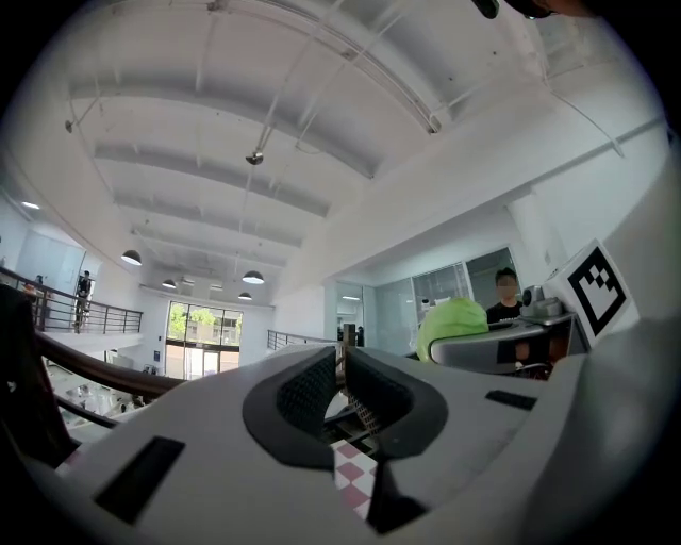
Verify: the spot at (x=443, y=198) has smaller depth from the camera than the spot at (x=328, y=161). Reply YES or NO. YES.
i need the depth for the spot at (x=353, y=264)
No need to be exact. ~9 ft.
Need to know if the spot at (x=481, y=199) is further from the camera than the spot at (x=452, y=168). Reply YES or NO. NO.
